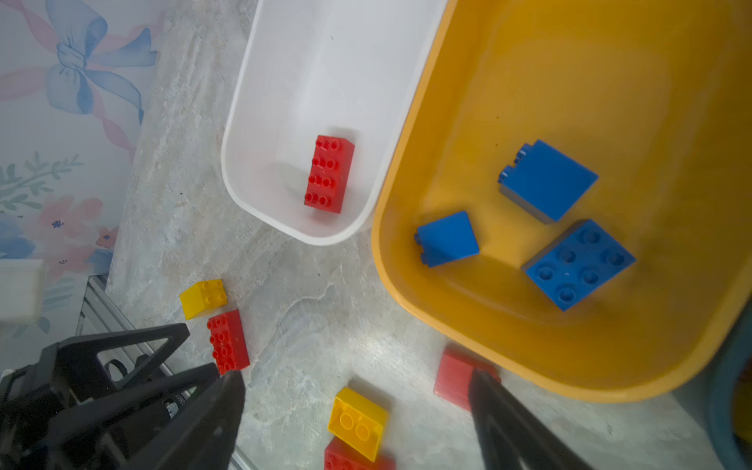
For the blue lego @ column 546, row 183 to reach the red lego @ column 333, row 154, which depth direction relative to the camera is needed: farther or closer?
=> farther
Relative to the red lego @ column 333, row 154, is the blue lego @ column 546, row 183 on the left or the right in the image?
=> right
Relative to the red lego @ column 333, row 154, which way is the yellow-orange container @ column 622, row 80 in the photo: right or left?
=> right
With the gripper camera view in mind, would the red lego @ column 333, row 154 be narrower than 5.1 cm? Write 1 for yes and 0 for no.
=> 1
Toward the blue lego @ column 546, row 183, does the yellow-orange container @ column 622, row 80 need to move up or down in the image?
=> down
